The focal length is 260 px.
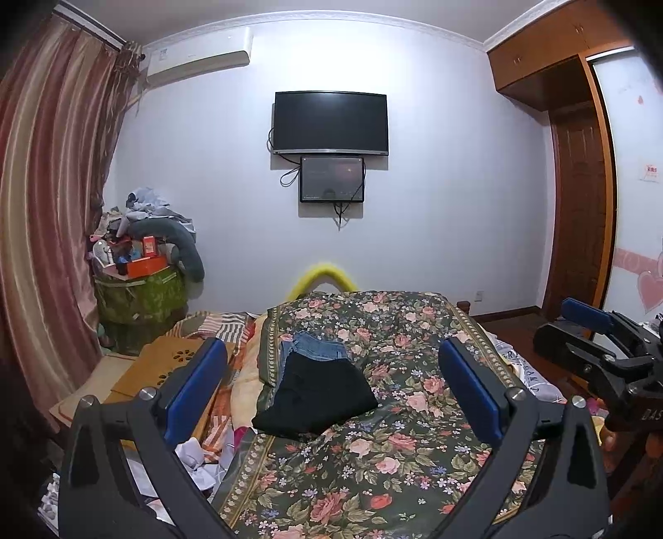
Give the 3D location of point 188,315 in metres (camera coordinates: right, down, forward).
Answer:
(-1.074, 0.354, 1.666)

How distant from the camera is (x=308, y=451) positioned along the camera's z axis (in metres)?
0.381

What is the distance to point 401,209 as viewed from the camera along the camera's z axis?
1630 mm

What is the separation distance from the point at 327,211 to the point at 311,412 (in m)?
1.305

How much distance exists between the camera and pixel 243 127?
4.593 feet

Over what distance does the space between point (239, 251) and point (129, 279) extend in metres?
0.753

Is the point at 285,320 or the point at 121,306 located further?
the point at 121,306

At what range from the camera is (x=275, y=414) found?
17.85 inches

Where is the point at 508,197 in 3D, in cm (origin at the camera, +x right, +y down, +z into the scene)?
(144.4, -57.8, 167.5)

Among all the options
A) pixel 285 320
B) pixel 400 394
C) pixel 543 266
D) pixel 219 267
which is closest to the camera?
pixel 400 394

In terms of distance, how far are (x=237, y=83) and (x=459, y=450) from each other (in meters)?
2.029

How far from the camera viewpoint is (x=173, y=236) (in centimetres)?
134.2

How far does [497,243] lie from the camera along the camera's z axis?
176.3 centimetres

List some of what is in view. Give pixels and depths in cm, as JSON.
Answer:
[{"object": "floral bedspread", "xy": [398, 469], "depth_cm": 26.4}]

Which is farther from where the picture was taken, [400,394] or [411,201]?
[411,201]

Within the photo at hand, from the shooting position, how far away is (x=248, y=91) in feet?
4.374

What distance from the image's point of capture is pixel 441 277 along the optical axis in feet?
5.855

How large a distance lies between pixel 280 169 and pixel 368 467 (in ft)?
5.131
